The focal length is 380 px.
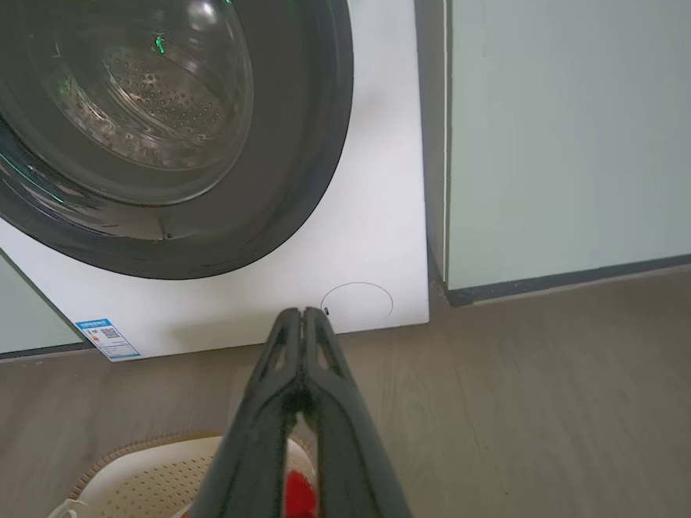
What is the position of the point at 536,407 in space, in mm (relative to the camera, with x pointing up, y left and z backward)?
(-195, -247, -533)

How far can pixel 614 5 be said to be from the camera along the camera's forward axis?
0.370 m

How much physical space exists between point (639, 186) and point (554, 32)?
0.769 ft

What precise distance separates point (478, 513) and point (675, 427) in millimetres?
262

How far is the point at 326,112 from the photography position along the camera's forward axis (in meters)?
0.369

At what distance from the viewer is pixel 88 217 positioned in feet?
1.479

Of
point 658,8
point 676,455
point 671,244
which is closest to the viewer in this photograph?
point 658,8

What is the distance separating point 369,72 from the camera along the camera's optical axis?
383 mm

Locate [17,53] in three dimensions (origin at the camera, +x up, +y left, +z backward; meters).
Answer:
(0.216, 0.341, -0.349)

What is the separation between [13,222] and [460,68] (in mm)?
559

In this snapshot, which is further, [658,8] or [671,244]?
[671,244]

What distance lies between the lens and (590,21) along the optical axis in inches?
14.87

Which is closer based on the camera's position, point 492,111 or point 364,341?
point 492,111

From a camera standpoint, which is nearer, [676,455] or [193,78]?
[193,78]

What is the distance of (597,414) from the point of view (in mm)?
518

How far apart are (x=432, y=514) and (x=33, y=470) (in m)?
0.631

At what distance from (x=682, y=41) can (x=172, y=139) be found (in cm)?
53.2

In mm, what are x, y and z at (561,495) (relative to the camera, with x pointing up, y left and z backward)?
(-266, -241, -455)

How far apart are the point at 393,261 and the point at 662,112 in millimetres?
334

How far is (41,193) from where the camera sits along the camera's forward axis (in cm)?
42.9

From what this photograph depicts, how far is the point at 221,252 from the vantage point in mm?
469

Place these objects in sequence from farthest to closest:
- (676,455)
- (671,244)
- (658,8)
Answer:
1. (671,244)
2. (676,455)
3. (658,8)

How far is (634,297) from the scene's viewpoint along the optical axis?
64.0cm
